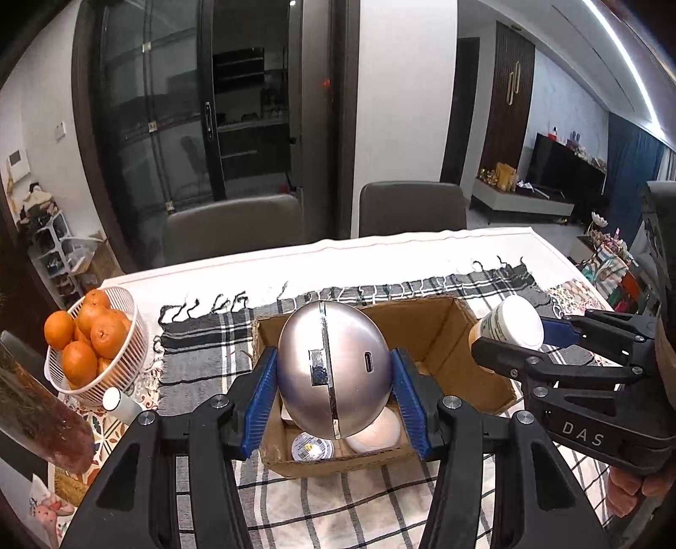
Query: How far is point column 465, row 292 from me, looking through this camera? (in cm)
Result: about 50.9 centimetres
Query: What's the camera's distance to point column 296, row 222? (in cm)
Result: about 60.7 centimetres
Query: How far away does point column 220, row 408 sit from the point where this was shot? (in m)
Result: about 0.071 metres
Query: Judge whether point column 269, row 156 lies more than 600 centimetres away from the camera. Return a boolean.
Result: false
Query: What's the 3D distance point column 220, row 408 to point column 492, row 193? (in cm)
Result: about 281.3 centimetres
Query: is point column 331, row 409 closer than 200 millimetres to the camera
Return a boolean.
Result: true
